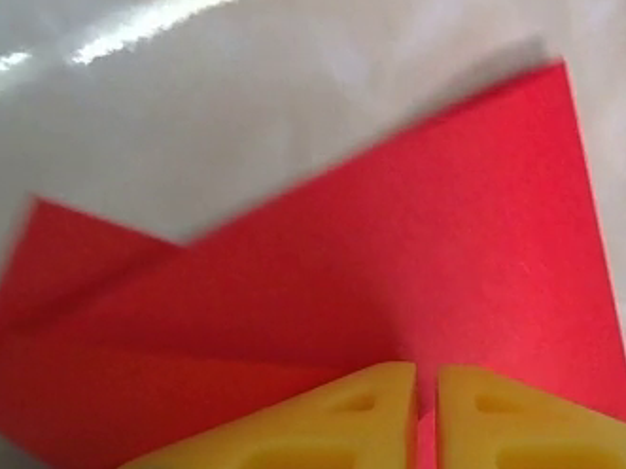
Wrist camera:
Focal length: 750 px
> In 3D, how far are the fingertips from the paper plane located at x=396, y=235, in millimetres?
Roughly 21 millimetres
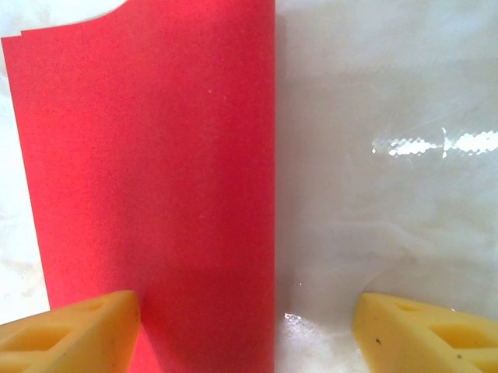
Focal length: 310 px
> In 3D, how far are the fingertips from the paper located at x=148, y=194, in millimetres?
Roughly 46 millimetres
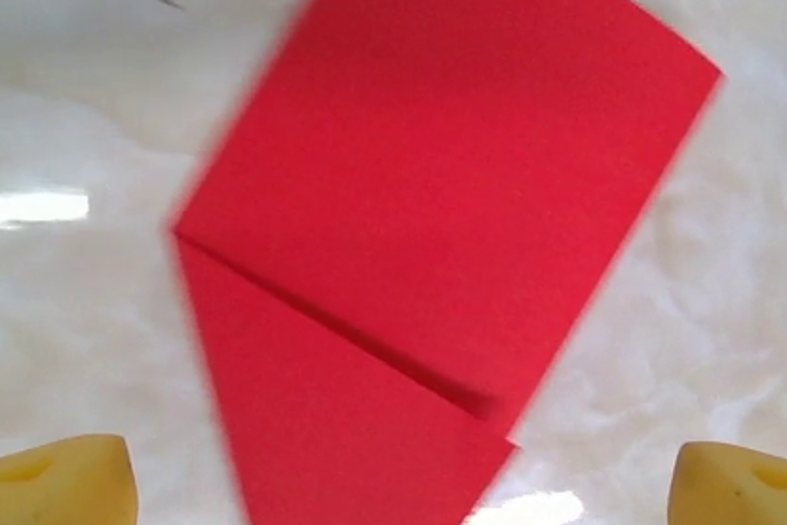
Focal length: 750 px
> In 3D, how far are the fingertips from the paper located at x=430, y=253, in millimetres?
Roughly 90 millimetres
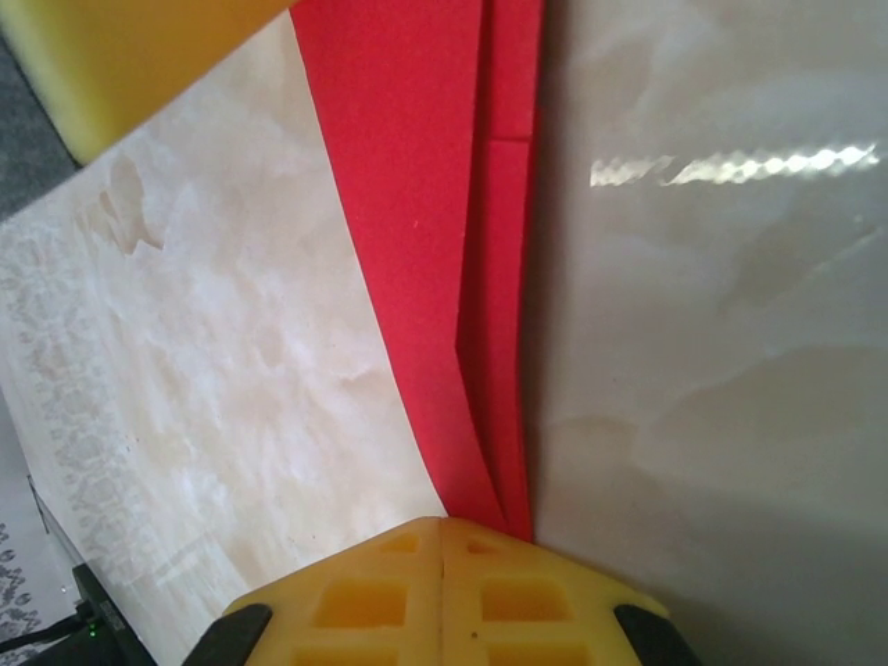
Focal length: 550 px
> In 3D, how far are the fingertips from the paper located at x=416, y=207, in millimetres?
Roughly 57 millimetres
